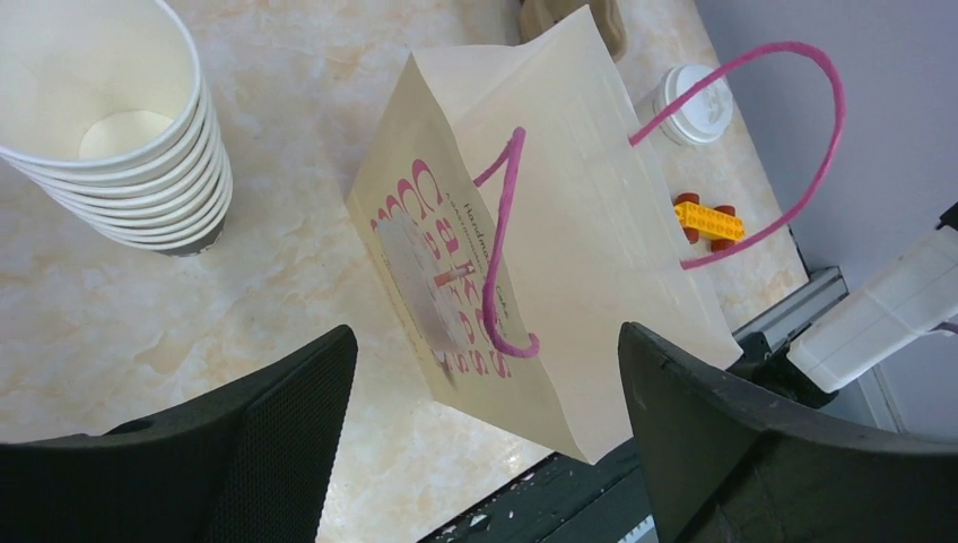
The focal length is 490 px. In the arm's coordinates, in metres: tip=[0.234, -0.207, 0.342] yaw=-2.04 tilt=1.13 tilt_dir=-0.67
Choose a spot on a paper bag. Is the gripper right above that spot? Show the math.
Paper bag: pixel (593, 276)
Where the gripper would land: (343, 365)
Gap right in the image ≈ 0.099 m
Gap up in the image ≈ 0.043 m
Image right, in the arm's axes = (cos(yaw), sin(yaw)) = (cos(-2.04), sin(-2.04)) = (-0.452, -0.892)
Image up, in the arm's axes = (-sin(yaw), cos(yaw)) = (0.892, -0.452)
Move = gap right × image right + gap up × image up = 0.099 × (-0.452, -0.892) + 0.043 × (0.892, -0.452) = (-0.006, -0.108) m
Goal = tip + move = (0.234, -0.207) + (-0.006, -0.108) = (0.228, -0.315) m
Distance to move = √((-0.006)² + (-0.108)²) = 0.108 m
Lined up (within 0.02 m)? 0.108 ≥ 0.02, so no
